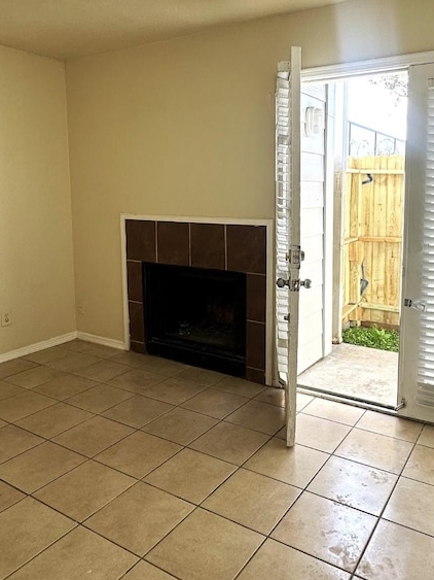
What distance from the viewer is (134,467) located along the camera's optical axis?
252cm

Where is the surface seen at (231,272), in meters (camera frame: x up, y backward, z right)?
(0.14, -3.54, 0.12)

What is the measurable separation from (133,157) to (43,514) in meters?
2.68

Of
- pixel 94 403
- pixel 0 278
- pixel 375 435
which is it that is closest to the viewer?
pixel 375 435

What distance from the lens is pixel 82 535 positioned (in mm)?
2068

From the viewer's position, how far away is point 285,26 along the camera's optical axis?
2.93 metres

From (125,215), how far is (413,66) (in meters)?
2.52

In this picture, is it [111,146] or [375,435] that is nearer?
[375,435]

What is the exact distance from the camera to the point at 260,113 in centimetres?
315

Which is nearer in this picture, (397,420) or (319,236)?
(397,420)

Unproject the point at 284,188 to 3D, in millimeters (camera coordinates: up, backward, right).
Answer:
(669, -3006, 442)

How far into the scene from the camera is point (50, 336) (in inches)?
175

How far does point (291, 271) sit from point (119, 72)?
2472 mm

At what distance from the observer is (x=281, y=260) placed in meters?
3.08

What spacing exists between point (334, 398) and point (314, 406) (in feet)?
0.62

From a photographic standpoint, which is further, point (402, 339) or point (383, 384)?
point (383, 384)

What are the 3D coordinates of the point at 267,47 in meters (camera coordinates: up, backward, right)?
(1.64, -3.03, 0.34)

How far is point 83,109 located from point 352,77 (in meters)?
2.43

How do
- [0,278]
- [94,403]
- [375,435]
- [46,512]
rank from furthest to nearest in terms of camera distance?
[0,278] > [94,403] > [375,435] > [46,512]

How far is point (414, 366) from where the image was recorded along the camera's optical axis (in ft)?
9.34

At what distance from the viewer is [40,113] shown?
13.2 feet

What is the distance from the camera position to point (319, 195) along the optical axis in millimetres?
3593

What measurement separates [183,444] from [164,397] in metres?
0.64
